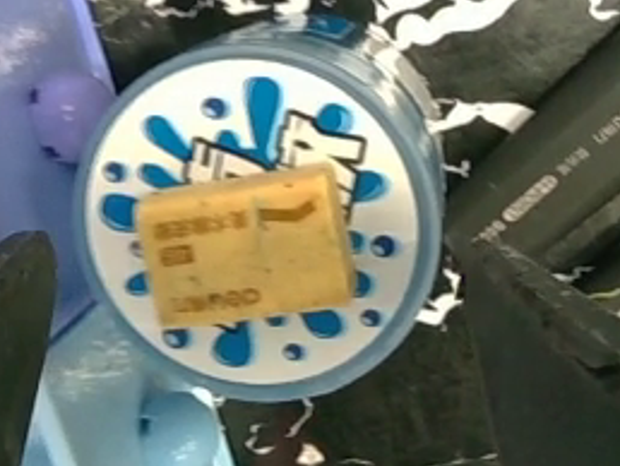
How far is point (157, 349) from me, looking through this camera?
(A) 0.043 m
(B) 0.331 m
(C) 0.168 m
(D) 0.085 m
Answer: C
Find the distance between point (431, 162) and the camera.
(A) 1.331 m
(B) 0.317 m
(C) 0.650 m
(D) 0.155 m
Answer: D
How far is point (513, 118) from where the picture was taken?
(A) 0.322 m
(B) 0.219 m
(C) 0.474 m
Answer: B
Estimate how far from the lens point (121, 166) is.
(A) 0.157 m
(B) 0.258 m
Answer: A
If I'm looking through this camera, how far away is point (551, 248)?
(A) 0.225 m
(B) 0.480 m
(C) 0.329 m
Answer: A
